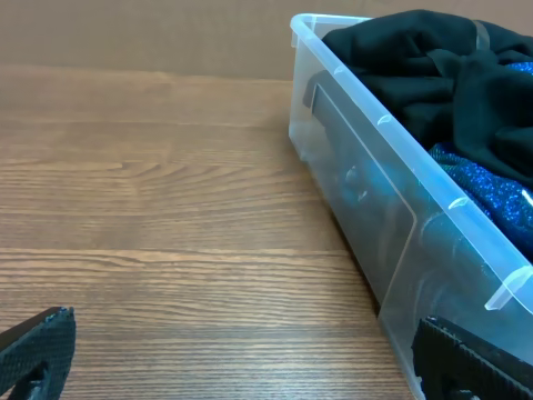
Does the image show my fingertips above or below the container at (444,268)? below
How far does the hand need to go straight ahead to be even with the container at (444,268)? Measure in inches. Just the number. 3.3
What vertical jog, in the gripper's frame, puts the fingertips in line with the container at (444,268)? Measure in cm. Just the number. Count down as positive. 4.3
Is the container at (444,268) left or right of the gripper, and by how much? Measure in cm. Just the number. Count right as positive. 10.5
